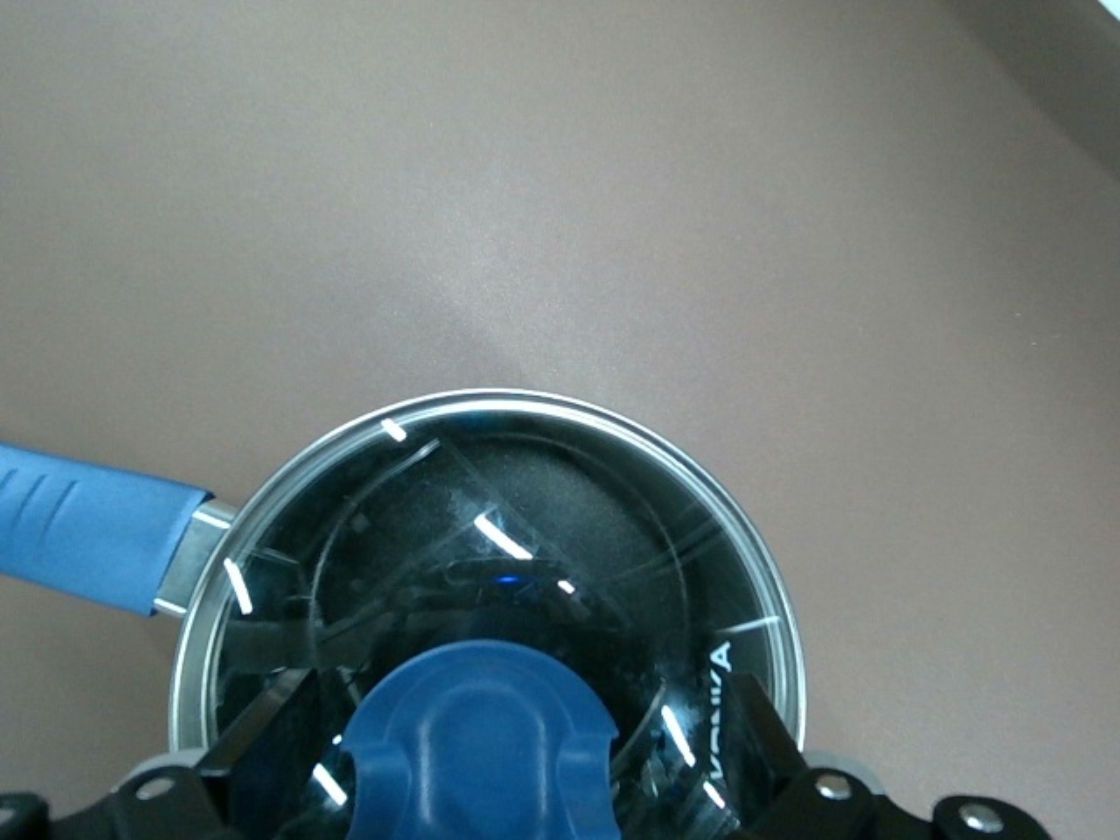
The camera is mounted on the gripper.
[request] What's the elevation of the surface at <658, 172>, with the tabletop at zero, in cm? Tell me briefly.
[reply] The surface at <658, 172> is 0.0 centimeters above the tabletop.
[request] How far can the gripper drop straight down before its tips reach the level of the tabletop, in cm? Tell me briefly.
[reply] To bring its tips level with the tabletop, the hand must descend 10.4 centimeters.
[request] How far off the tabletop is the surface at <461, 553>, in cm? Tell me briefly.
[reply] Relative to the tabletop, the height of the surface at <461, 553> is 5.1 centimeters.
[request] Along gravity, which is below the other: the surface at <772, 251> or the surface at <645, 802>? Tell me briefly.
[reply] The one that's lower is the surface at <772, 251>.
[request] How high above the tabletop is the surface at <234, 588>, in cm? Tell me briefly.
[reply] Relative to the tabletop, the height of the surface at <234, 588> is 7.5 centimeters.
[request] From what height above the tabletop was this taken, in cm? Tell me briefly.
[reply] The camera is 27.1 centimeters above the tabletop.
